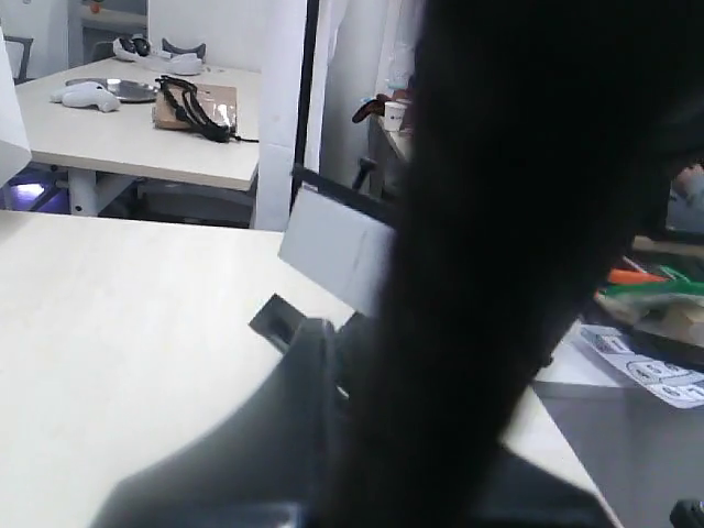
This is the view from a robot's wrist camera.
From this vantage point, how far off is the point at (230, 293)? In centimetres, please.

I'd say 68.9 cm.

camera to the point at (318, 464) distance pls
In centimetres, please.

Looks like 6.2 cm.

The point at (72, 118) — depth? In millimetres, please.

Maybe 1546 mm.

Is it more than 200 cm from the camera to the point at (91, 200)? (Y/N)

N.

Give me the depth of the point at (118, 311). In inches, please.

The point at (118, 311) sits about 24.6 in away.

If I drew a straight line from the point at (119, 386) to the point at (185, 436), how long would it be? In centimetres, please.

approx 9.4 cm

